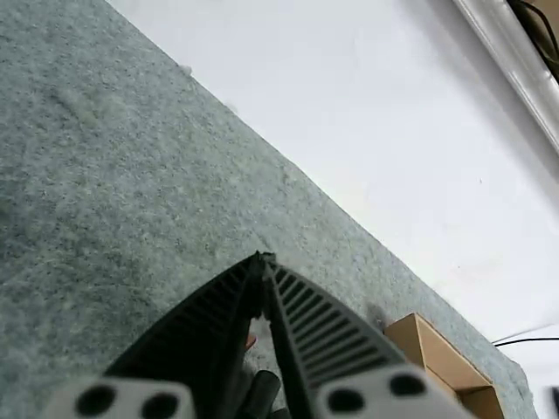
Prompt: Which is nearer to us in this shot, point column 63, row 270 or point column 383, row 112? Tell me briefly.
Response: Point column 63, row 270 is in front.

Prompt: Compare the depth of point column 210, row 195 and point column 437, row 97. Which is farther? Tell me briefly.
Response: Looks like point column 437, row 97.

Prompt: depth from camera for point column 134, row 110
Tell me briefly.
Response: Its depth is about 12.6 inches.

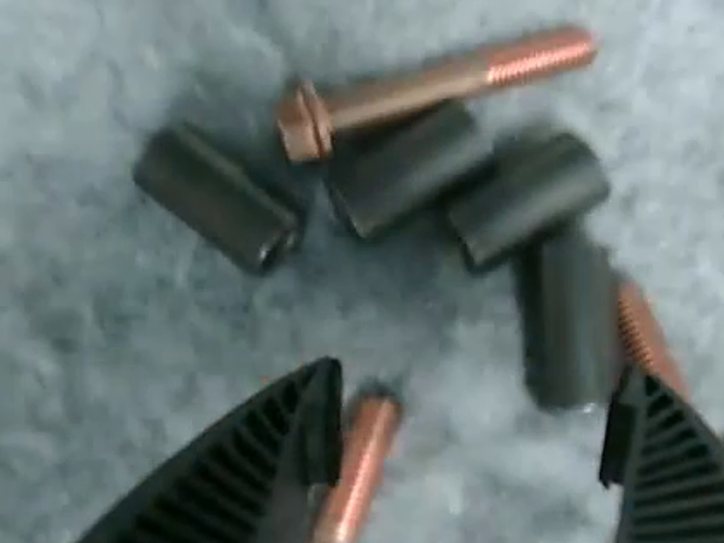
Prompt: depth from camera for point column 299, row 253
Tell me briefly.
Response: Its depth is about 6.7 inches.

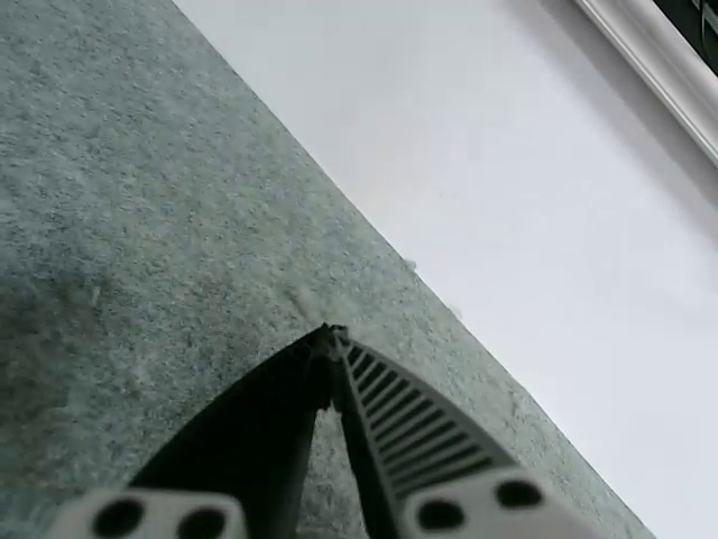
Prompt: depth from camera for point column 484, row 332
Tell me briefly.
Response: Its depth is about 19.1 inches.

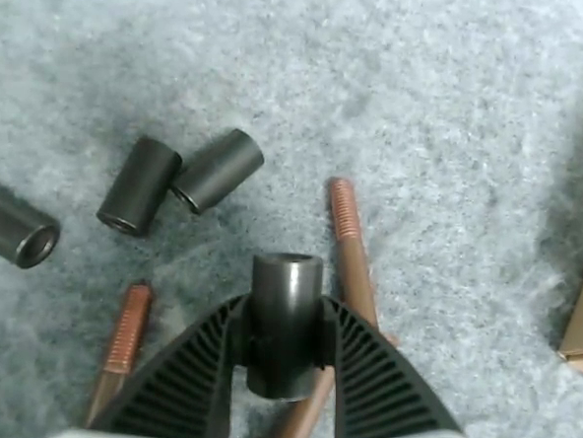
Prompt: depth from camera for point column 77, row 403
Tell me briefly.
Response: Its depth is about 5.7 inches.

